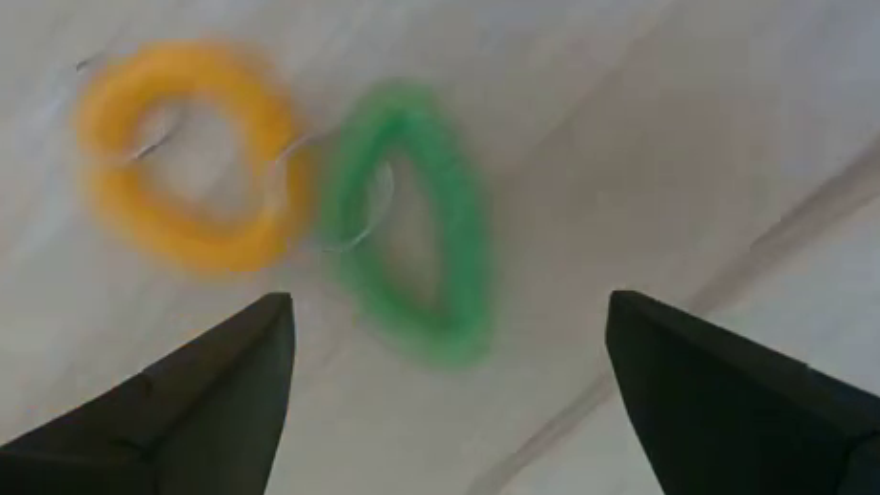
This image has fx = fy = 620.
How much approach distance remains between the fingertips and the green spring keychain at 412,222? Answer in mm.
around 26 mm
